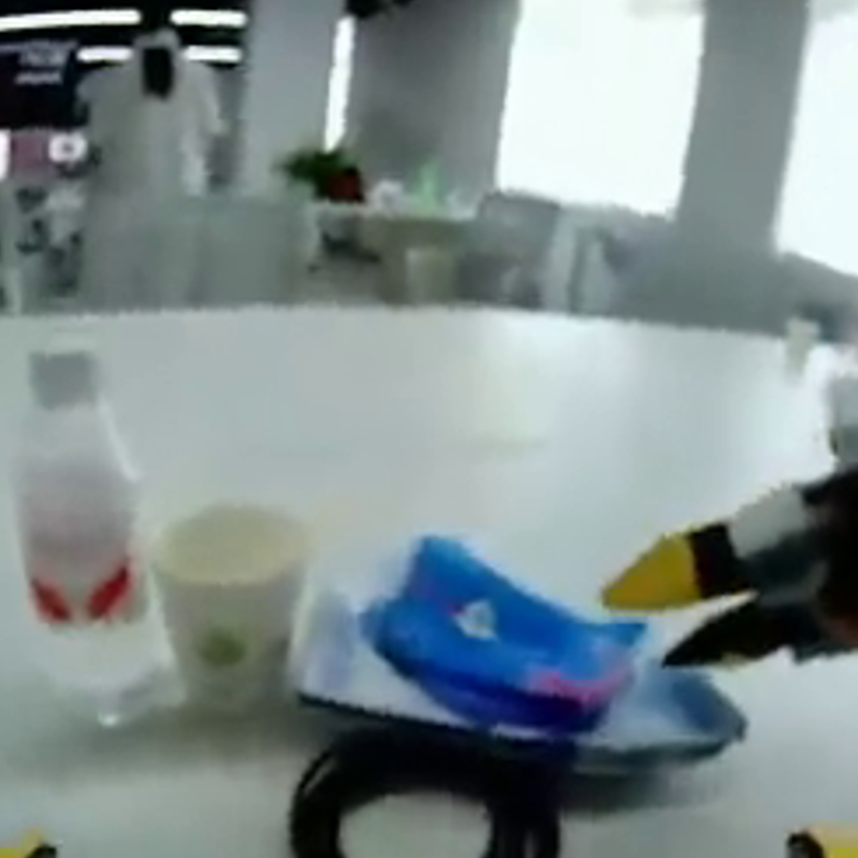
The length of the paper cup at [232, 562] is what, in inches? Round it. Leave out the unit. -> 4
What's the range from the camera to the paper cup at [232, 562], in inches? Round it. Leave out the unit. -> 13
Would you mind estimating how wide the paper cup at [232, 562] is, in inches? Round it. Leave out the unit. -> 2
